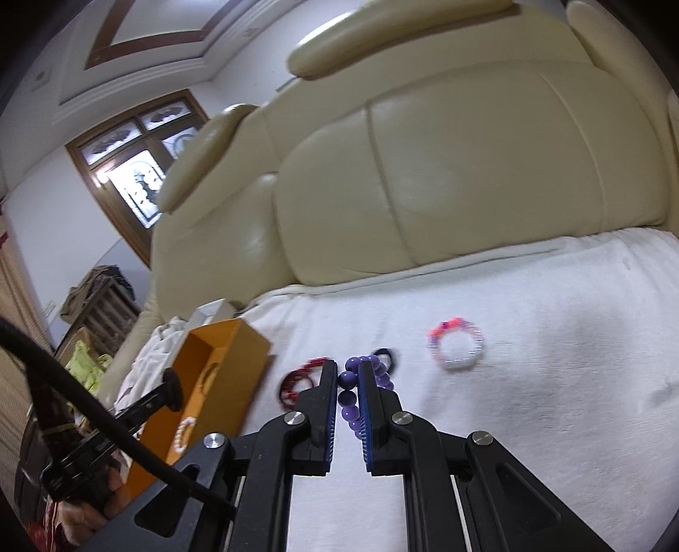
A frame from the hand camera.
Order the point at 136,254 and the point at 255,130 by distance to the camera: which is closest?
point at 255,130

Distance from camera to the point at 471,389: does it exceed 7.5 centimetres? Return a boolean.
true

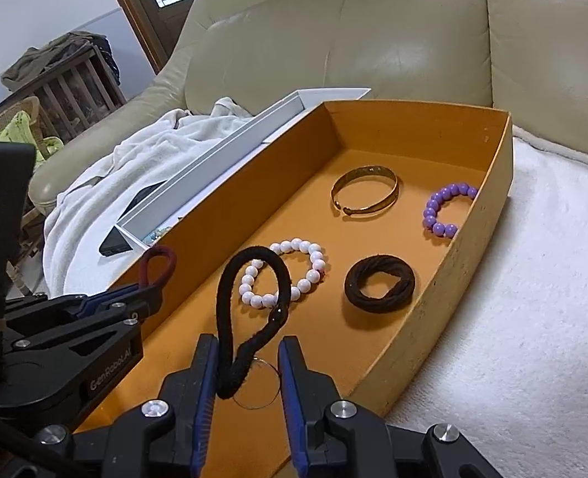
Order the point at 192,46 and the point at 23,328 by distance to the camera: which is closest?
point at 23,328

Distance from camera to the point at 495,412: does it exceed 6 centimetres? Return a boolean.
true

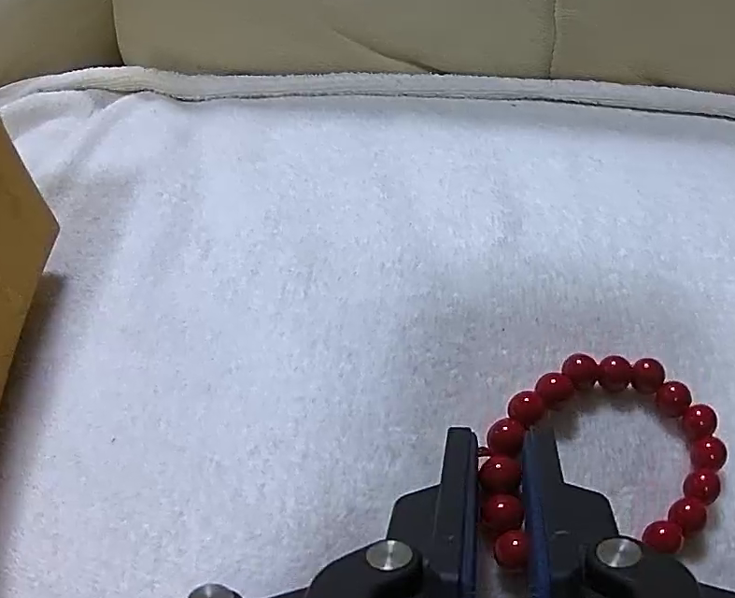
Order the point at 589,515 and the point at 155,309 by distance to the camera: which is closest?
point at 589,515

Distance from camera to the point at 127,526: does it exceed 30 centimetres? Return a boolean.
false

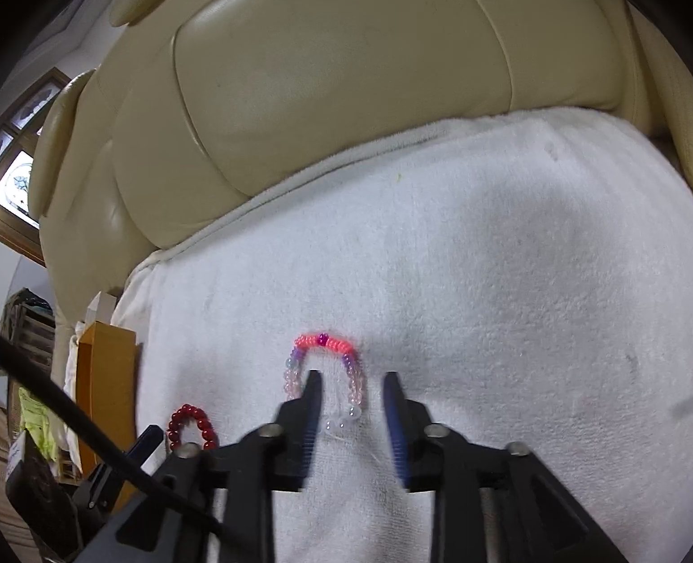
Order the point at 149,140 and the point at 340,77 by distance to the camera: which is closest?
point at 340,77

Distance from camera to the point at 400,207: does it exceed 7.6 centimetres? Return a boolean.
true

